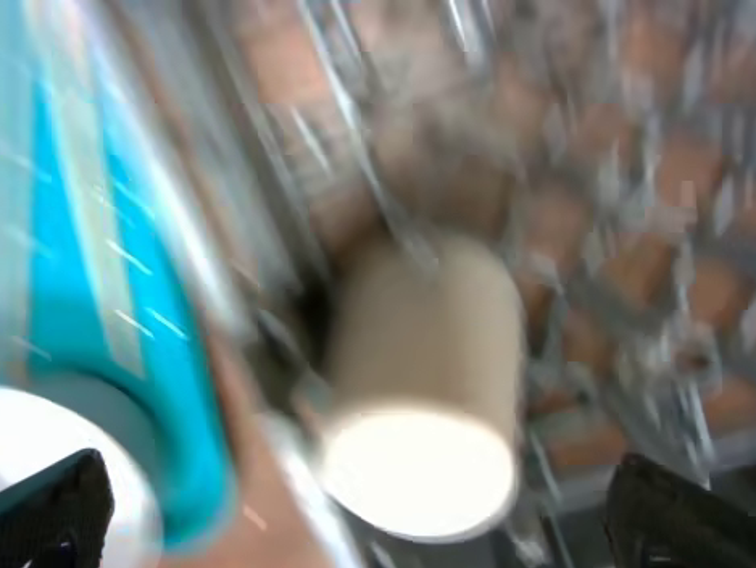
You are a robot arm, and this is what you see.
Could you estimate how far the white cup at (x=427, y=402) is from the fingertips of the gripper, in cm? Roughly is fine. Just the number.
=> 5
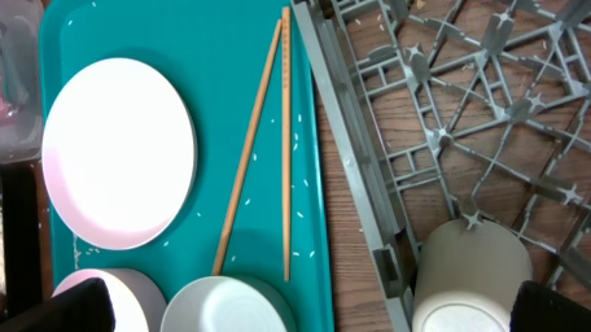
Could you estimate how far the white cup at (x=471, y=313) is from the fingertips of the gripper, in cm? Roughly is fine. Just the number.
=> 16
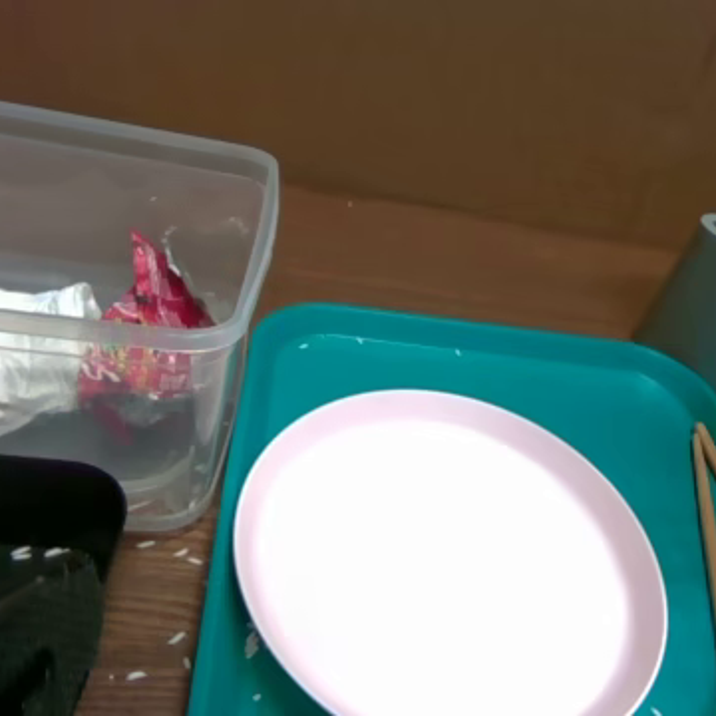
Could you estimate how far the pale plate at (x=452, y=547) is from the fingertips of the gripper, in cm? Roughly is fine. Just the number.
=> 21
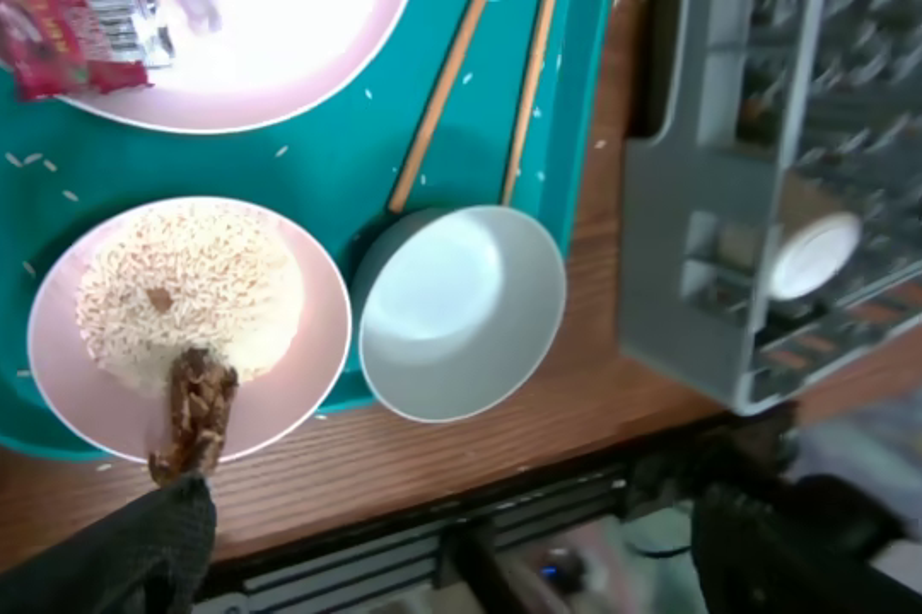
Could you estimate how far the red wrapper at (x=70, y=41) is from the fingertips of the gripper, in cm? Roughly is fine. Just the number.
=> 19
